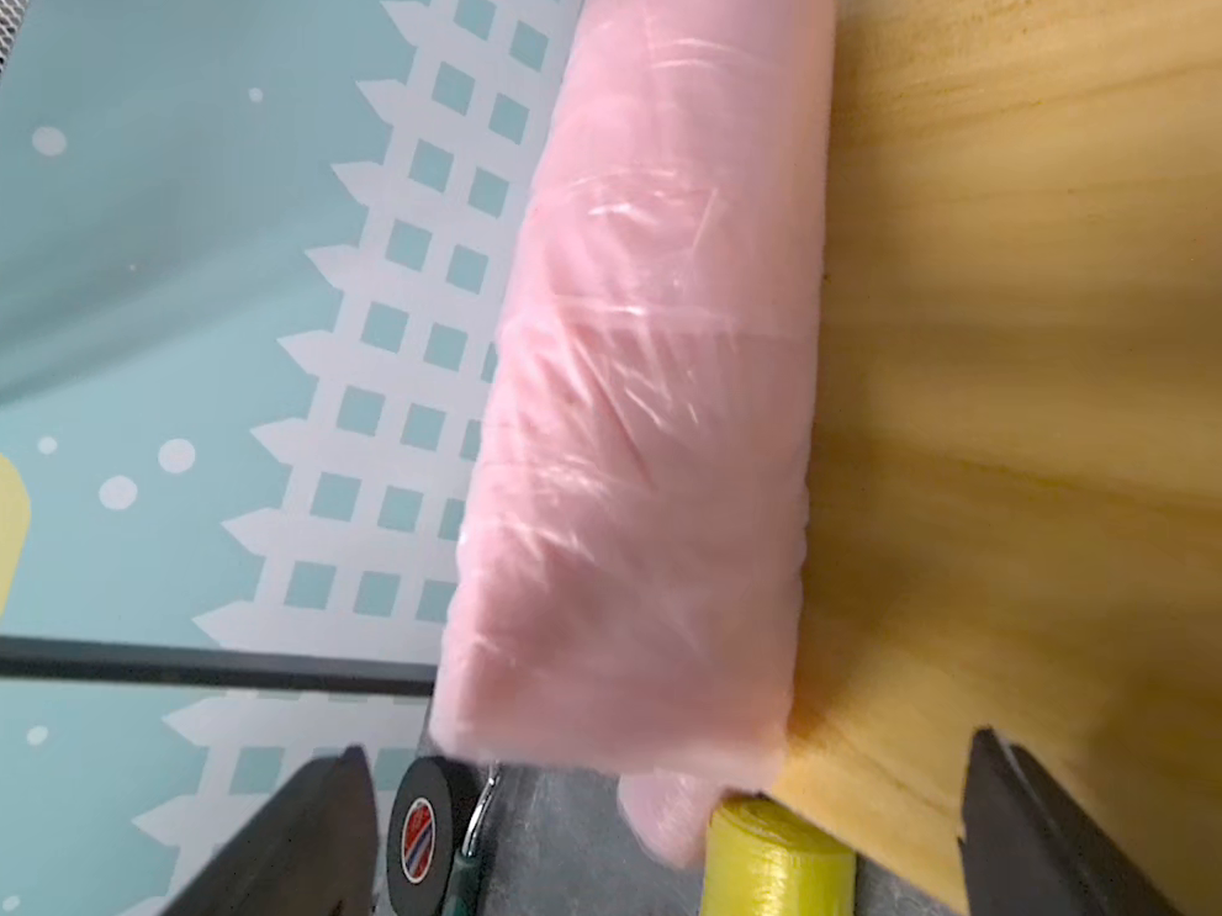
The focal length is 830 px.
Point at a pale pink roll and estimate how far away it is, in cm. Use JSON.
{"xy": [578, 663], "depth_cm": 12.1}
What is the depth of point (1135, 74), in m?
0.120
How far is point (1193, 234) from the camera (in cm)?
10.9
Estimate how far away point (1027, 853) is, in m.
0.079
